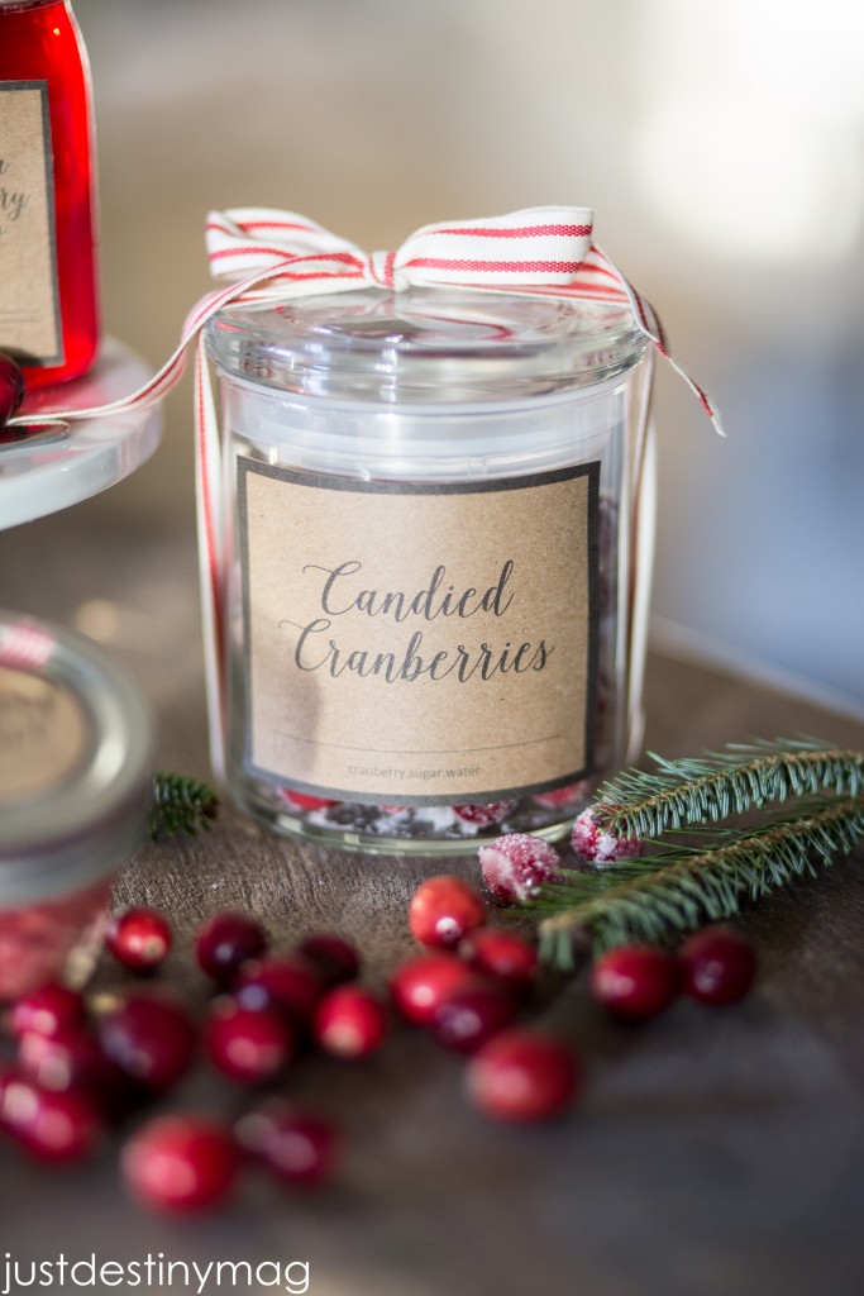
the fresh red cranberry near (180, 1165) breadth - 1.7 cm
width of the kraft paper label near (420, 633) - 7.6 cm
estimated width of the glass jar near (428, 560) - 8.7 cm
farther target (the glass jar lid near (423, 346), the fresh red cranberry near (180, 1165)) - the glass jar lid
